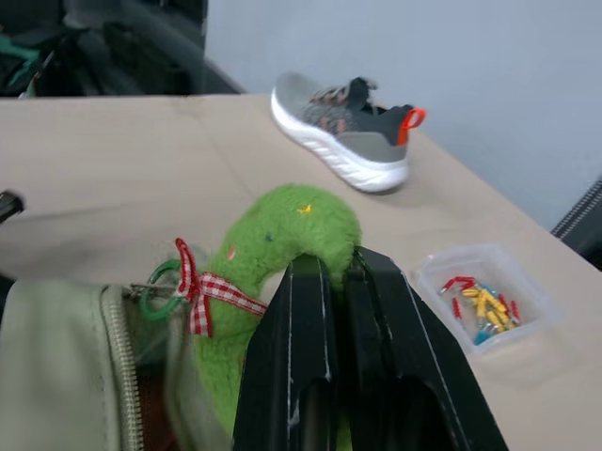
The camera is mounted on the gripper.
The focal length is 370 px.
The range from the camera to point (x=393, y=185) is 48.4cm.
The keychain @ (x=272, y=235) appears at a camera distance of 9.8cm.
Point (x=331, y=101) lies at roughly 52.6cm from the camera.
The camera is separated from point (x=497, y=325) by 36.4cm.
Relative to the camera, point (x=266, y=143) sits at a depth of 55.0cm.
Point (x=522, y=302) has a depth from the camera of 39.4cm.
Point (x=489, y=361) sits 34.5cm from the camera.
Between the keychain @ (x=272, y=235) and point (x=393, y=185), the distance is 41.2cm.
